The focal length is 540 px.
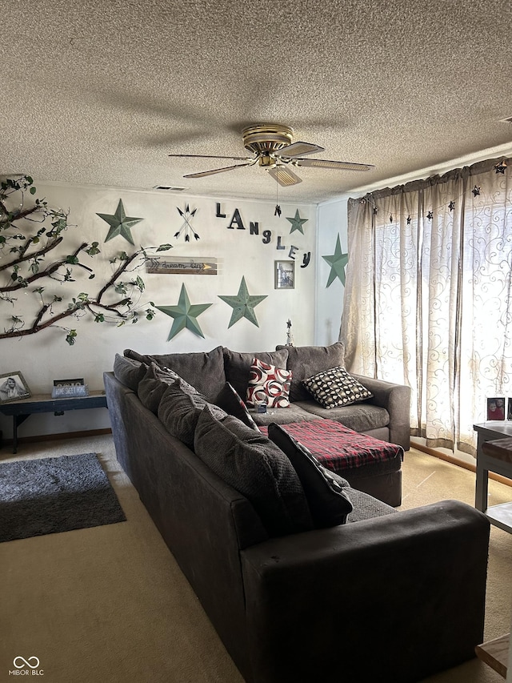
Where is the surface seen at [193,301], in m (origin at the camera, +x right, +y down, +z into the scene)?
(-0.65, -0.41, 5.52)

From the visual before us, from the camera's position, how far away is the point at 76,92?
2.61m

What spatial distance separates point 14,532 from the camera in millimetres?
3088

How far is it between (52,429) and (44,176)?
2.28m

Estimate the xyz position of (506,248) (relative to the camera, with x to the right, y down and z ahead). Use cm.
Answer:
(172, -64, 369)

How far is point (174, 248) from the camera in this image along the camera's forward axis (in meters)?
5.38

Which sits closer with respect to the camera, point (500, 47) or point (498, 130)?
point (500, 47)

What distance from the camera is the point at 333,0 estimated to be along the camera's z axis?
179 centimetres

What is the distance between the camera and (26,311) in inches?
191

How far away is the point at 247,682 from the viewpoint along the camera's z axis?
1.89 metres

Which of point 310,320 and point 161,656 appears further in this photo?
point 310,320

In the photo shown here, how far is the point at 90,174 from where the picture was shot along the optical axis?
454 centimetres

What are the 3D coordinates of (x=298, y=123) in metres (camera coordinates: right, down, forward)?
(0.25, -1.29, 3.18)

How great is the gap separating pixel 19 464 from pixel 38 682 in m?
2.57

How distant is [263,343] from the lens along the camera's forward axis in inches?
233

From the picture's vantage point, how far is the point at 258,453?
74.4 inches

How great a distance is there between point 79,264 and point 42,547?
2779 millimetres

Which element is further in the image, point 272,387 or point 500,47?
point 272,387

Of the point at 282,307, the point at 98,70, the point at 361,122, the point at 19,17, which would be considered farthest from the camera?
the point at 282,307

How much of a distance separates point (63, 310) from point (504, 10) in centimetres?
419

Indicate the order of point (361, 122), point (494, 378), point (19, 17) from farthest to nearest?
1. point (494, 378)
2. point (361, 122)
3. point (19, 17)

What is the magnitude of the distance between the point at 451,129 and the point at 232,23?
1837mm

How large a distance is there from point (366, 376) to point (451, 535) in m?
3.16
